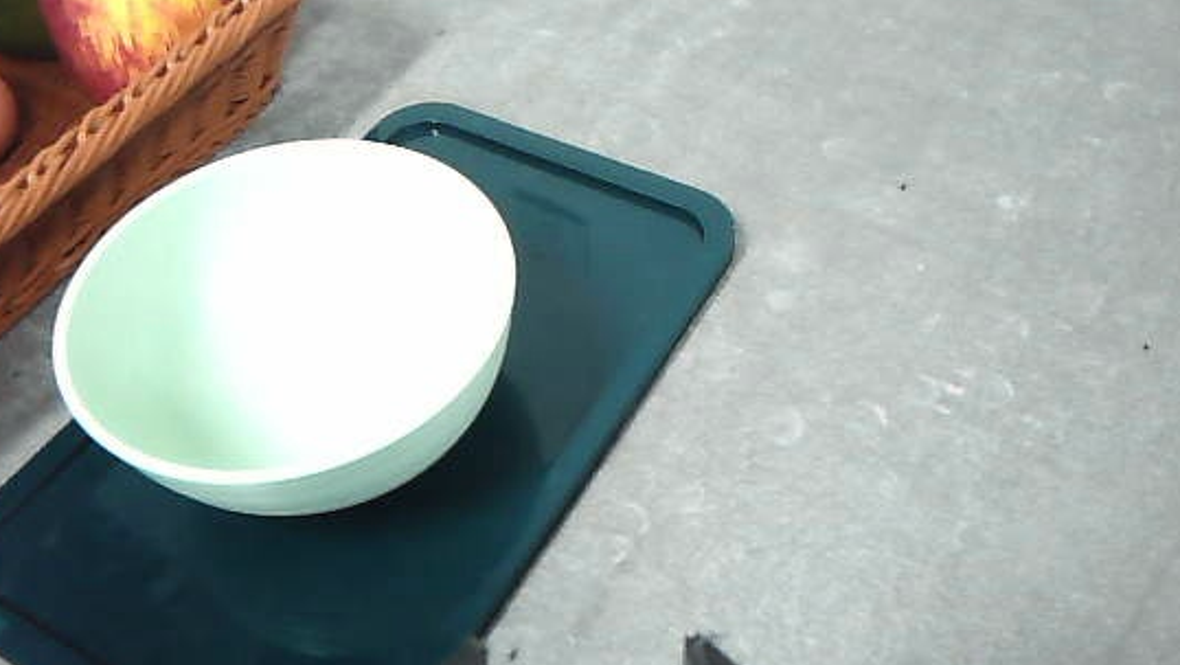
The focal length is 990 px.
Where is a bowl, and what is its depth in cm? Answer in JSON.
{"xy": [279, 339], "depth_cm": 33.8}
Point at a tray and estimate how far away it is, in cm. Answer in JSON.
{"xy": [235, 644], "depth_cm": 29.3}
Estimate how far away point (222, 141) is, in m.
0.42
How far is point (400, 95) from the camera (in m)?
0.44
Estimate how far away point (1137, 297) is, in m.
0.36
